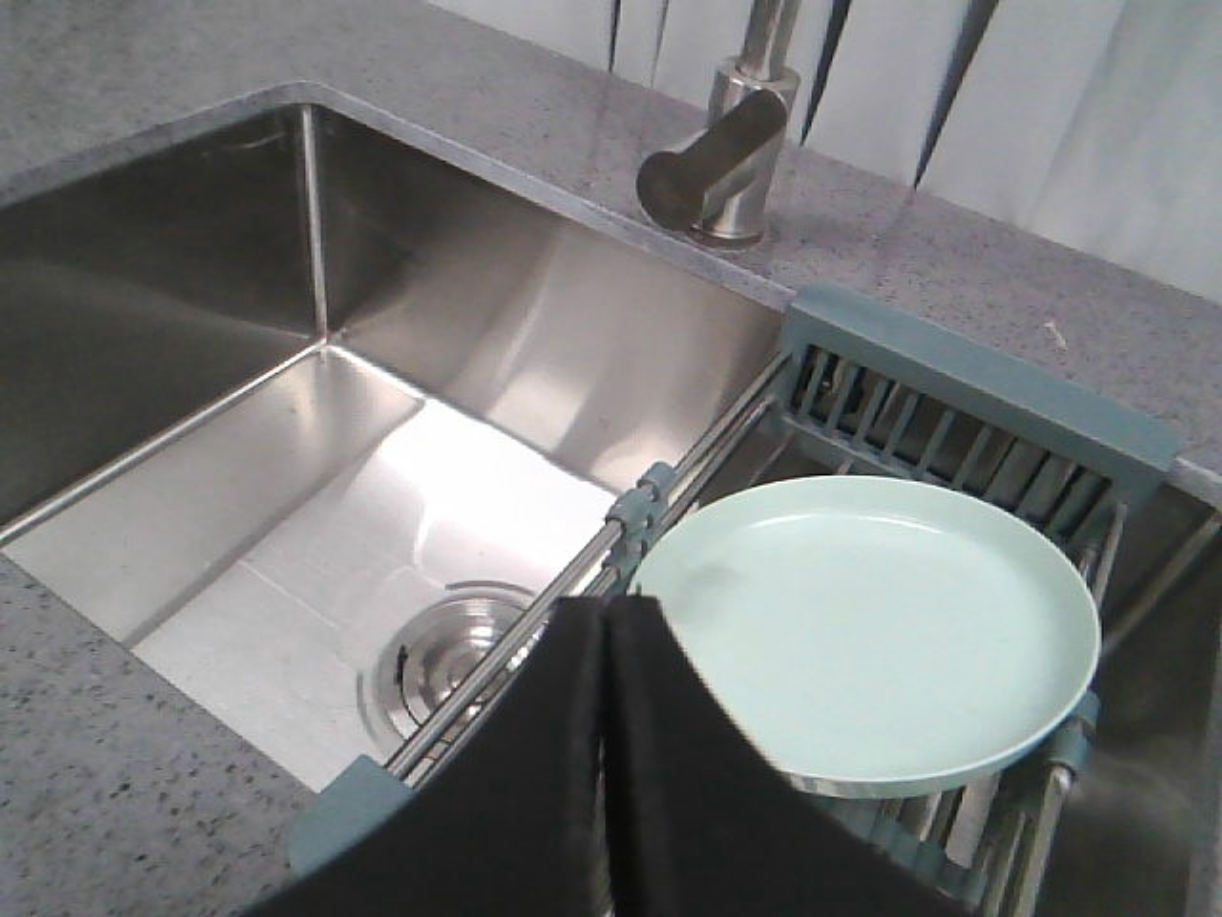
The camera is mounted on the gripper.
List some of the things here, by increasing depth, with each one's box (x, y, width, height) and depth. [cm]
- light green plate: [632, 476, 468, 323]; 39.5 cm
- metal faucet: [636, 0, 164, 246]; 46.7 cm
- gray dish drying rack: [386, 285, 792, 632]; 49.7 cm
- stainless steel sink: [0, 107, 1222, 810]; 68.5 cm

